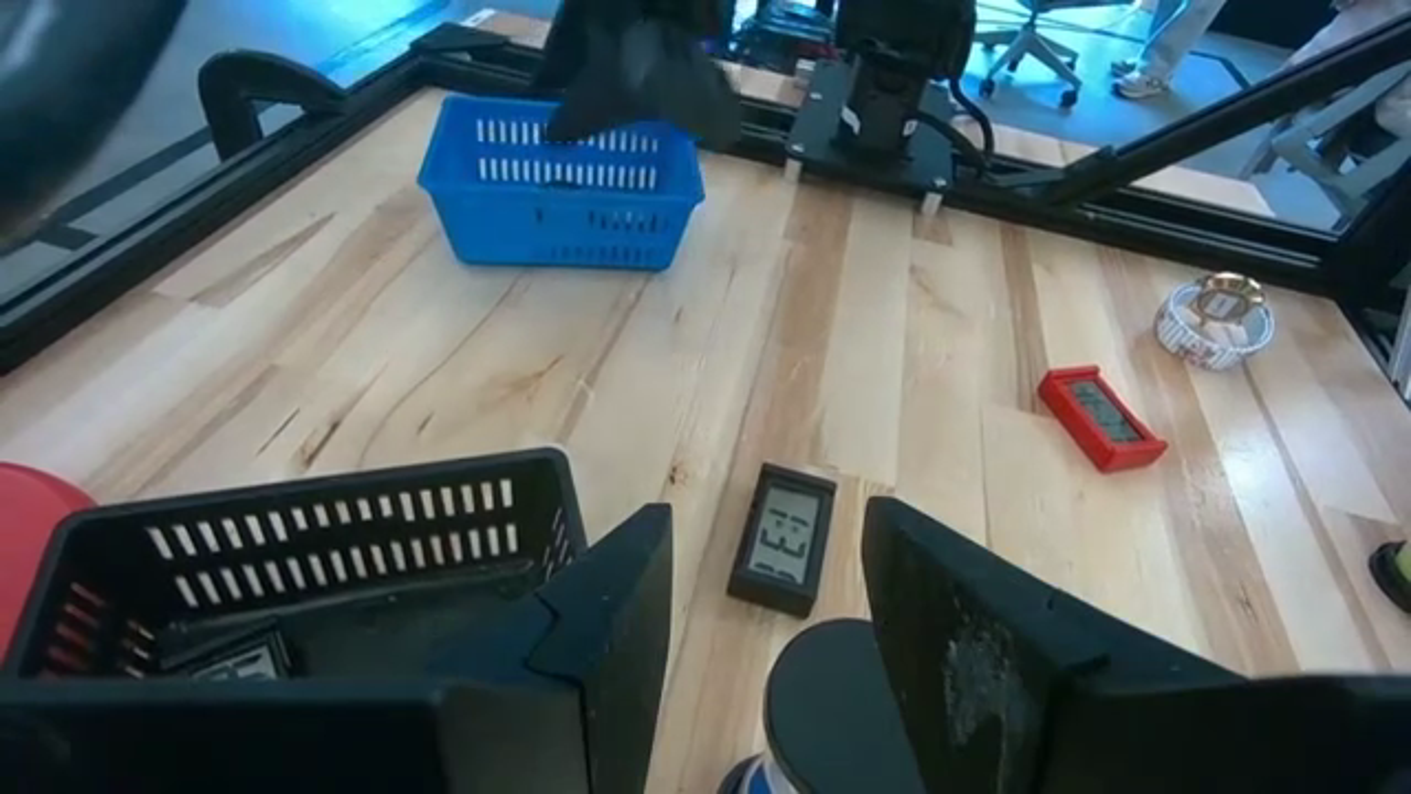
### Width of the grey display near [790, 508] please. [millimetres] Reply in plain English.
That'd be about 23 mm.

